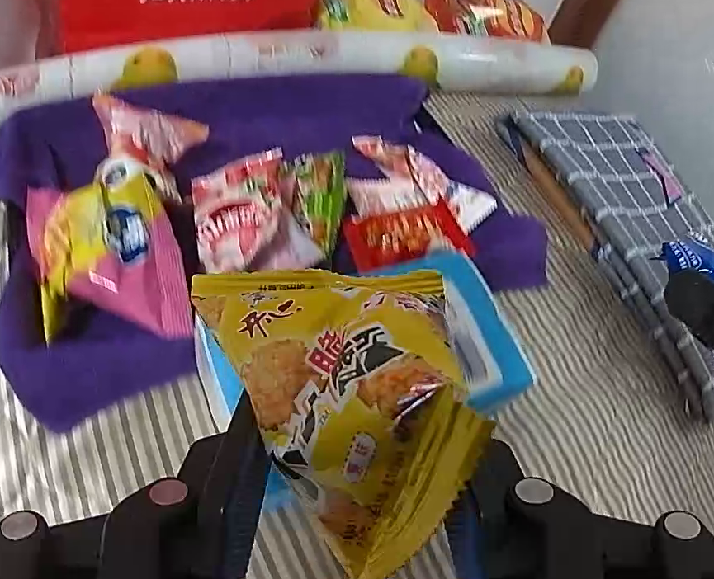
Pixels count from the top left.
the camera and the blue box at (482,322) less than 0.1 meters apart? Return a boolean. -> False
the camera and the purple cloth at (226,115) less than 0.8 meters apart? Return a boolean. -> True
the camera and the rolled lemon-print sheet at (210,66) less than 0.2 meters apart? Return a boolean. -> False
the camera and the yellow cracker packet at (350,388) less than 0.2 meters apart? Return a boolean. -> True
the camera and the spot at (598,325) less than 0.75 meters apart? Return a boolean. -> True
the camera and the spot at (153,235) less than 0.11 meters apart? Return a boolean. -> False
